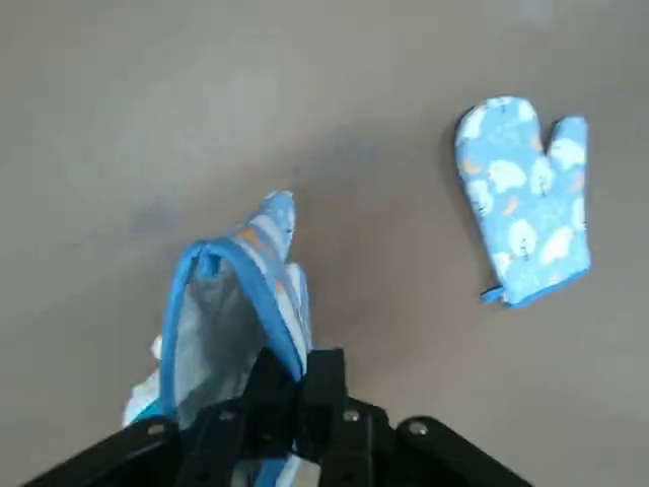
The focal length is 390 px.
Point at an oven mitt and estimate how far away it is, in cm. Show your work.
Pixel: (523, 190)
Edges: (520, 98), (525, 304)
Size in the image = sqrt((525 - 520)^2 + (304 - 98)^2) = 206 px
Actual size ≈ 25.7 cm
Depth = focal length * actual size / size in the image = 390 * 25.7 / 206 = 48.7 cm
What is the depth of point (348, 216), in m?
0.454
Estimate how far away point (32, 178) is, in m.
0.379
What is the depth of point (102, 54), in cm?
36.8
